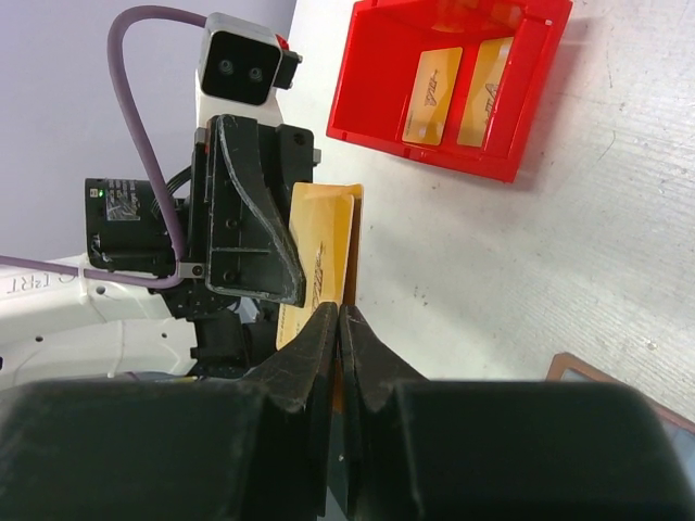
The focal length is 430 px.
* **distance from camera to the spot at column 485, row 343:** 34.3cm
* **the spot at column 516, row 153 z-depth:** 29.4cm
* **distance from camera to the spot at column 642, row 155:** 25.4cm
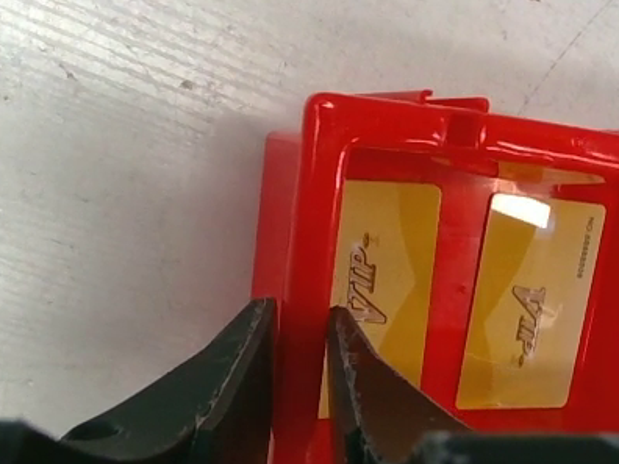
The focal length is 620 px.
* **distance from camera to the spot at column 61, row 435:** 19.8cm
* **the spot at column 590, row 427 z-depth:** 24.2cm
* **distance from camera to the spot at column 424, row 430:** 7.6cm
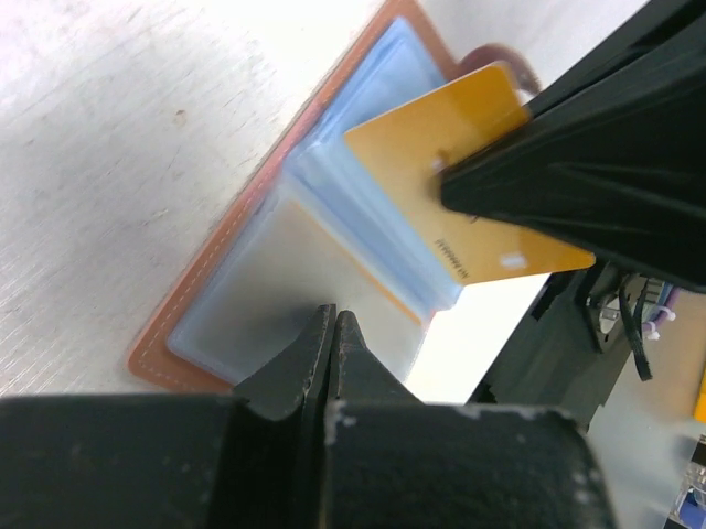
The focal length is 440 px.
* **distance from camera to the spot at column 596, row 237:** 12.3cm
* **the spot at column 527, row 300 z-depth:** 25.1cm
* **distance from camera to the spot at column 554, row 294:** 27.7cm
